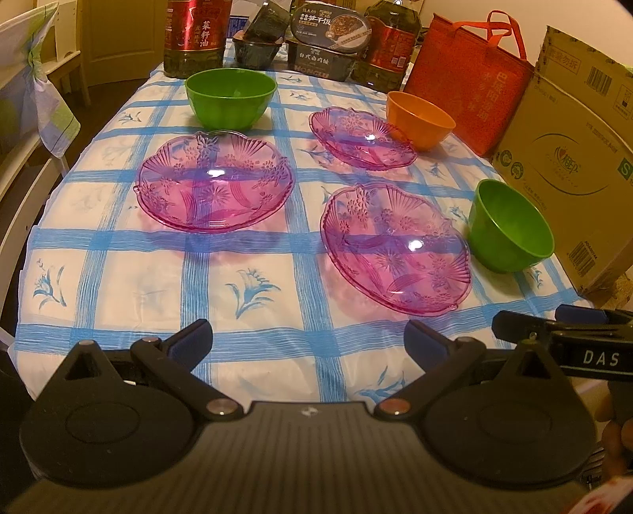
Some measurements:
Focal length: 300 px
How much farther off is the spot at [522, 224] than the spot at [364, 270]?
Options: 3 centimeters | 1 centimeter | 6 centimeters
Answer: 6 centimeters
How much farther off is the spot at [74, 144] than the spot at [385, 318]?
Options: 145 centimeters | 80 centimeters
Answer: 80 centimeters
How much farther off is the spot at [512, 78] than the spot at [351, 160]?
Options: 3 centimeters | 6 centimeters
Answer: 6 centimeters
What's the camera depth reading for the spot at [150, 238]?
Options: 29 centimeters | 8 centimeters | 16 centimeters
Answer: 29 centimeters
Quick check: how far is the spot at [351, 160] from the spot at [364, 270]?
Options: 17 centimeters | 77 centimeters | 8 centimeters | 36 centimeters
Answer: 17 centimeters
Measure the spot at [512, 78] to the spot at [522, 224], straight line.
Options: 79 centimeters | 161 centimeters | 19 centimeters | 38 centimeters
Answer: 38 centimeters
